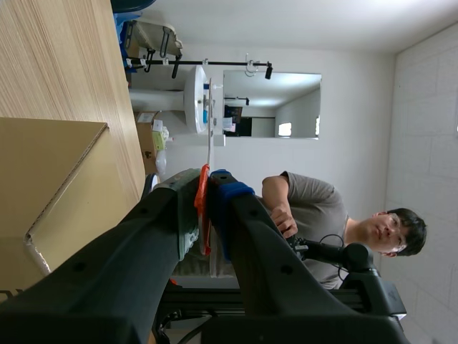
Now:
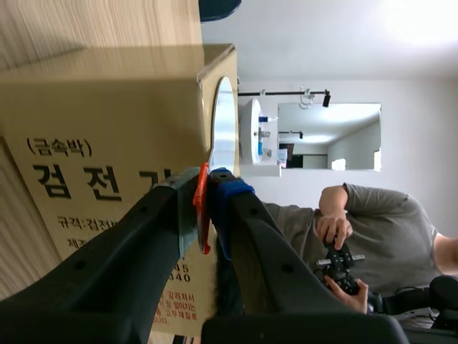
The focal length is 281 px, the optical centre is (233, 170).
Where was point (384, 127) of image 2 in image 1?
[323, 98]
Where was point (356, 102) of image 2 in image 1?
[299, 71]
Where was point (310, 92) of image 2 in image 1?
[253, 63]
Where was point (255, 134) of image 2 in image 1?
[200, 102]
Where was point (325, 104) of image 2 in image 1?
[267, 77]
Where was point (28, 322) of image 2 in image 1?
on the gripper
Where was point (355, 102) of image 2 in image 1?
[298, 72]
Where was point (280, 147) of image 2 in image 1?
[226, 114]
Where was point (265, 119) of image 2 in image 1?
[210, 86]
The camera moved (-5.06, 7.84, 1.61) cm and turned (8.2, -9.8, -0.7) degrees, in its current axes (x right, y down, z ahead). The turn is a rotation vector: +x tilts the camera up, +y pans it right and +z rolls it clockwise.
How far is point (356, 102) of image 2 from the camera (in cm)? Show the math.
Same point in image 1: (299, 71)
Lens distortion: small
Without the rotation = (299, 71) rotated by (-8.2, 9.8, 0.7) degrees = (350, 111)
Shift in y = 111 - 102 = 9 px, too small to triangulate
Depth by eye ≈ 231.3 cm
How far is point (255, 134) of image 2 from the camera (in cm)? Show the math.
Same point in image 1: (200, 102)
Lens distortion: small
Without the rotation = (200, 102) rotated by (-8.2, 9.8, 0.7) degrees = (249, 144)
Shift in y = 144 - 134 = 10 px
Pixels from centre = 144 - 170 = -26 px
Depth = (focal length · move down - pixels from centre · move ahead) / shift = (281 · 7.84 - (-26) · 1.61) / 10 = (2203.04 - (-41.86)) / 10 = 2244.9 / 10 = 224.5 cm
